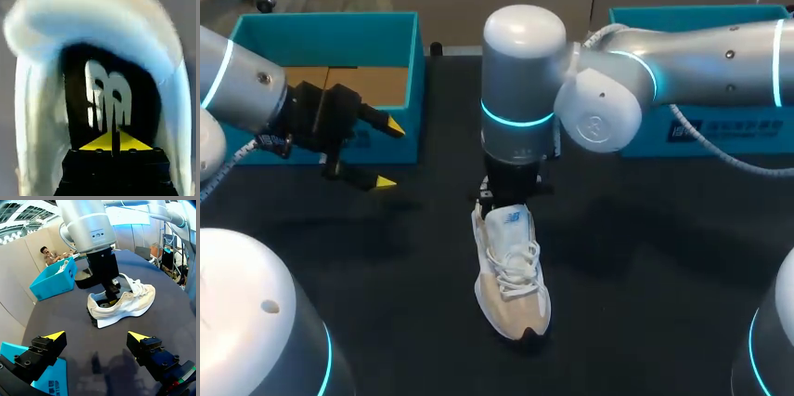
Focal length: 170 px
The spot at [94, 148] and the spot at [9, 159]: which of them is farther from the lens?
The spot at [9, 159].
closer to camera: the spot at [194, 124] or the spot at [8, 95]?
It looks like the spot at [194, 124] is nearer.
The spot at [8, 95] is how far from the spot at [193, 46]? [mm] A rough figure will do.
Just about 195mm.
